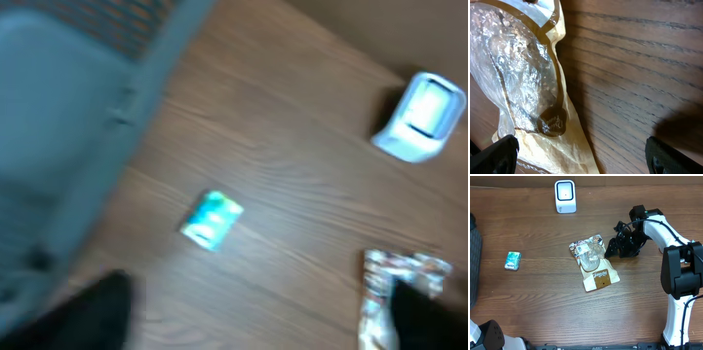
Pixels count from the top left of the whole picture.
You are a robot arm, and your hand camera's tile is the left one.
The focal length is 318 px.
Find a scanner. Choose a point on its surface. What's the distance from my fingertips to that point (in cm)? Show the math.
Where the fingertips would meet: at (254, 287), depth ≈ 9.5 cm
Scanner: at (421, 116), depth ≈ 49.9 cm
Forward = object depth - fingertip depth = 49.9 - 9.5 = 40.4 cm
Right of the fingertips ≈ 26.2 cm
Down from the fingertips ≈ -12.8 cm
Total distance = √(forward² + right² + down²) = √(40.4² + 26.2² + (-12.8)²) = 49.8 cm
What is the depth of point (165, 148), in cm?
46.1
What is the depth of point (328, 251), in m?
0.505
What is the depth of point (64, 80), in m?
0.411
